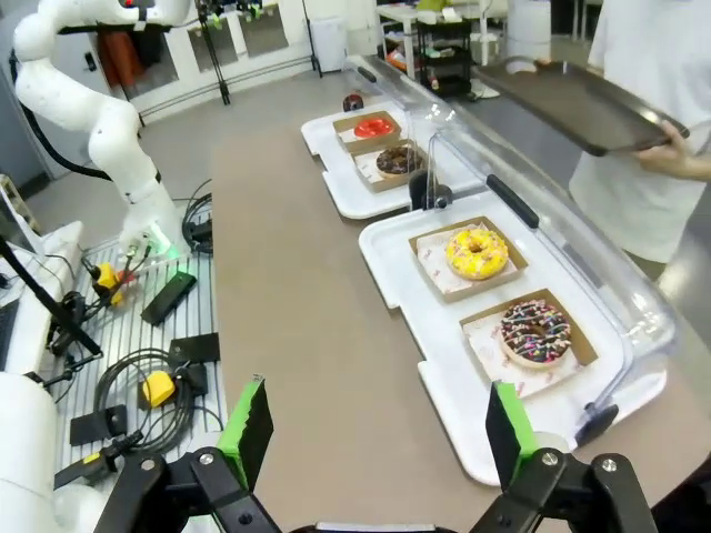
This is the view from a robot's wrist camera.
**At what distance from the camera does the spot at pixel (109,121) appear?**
0.73 m

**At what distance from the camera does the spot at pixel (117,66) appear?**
3.10 m

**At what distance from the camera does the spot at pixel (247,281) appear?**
0.67 m

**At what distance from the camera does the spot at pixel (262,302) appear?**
0.63 m

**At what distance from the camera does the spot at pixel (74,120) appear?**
0.68 m

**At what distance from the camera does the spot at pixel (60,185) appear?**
3.21 m

